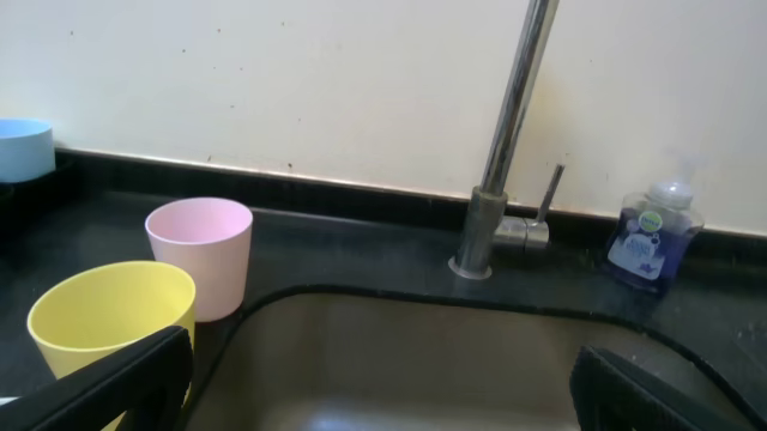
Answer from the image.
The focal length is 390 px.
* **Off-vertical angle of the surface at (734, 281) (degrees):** 90 deg
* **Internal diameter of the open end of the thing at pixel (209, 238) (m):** 0.066 m
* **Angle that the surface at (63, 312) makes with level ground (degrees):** 76 deg
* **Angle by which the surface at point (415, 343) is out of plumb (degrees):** 6 deg
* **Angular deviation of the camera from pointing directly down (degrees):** 63 deg
